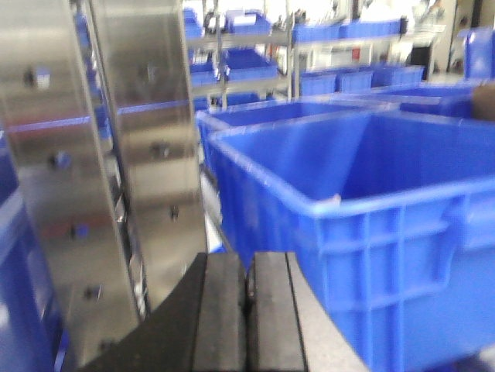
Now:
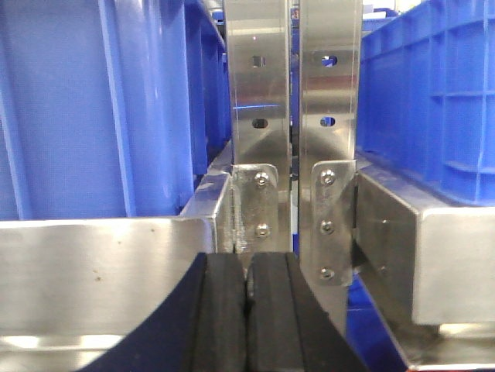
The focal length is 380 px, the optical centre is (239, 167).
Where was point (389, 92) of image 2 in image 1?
[255, 223]
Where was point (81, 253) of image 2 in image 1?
out of view
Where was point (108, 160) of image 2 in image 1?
out of view
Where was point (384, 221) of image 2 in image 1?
out of view
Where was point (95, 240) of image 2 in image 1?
out of view
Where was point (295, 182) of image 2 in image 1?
out of view
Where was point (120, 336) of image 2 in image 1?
out of view
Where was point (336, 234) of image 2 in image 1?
out of view
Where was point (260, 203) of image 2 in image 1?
out of view
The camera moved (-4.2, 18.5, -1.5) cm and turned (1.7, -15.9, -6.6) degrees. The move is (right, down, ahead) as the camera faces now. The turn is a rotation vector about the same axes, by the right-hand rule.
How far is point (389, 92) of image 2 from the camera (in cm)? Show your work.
Match in image 1: (255, 223)
Lens distortion: small
Without the rotation = (255, 223) rotated by (-1.7, 15.9, 6.6) degrees = (357, 246)
Parallax in y = 246 - 92 = 154 px
Pixels from centre = 246 - 167 = 79 px
Depth = (focal length · move down - pixels from centre · move ahead) / parallax = (380 · 18.5 - 79 · (-1.5)) / 154 = (7030 - (-118.5)) / 154 = 7148.5 / 154 = 46.4 cm
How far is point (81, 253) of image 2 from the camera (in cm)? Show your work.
Match in image 1: out of view, so can't triangulate
Depth by eye ≈ 22.1 cm
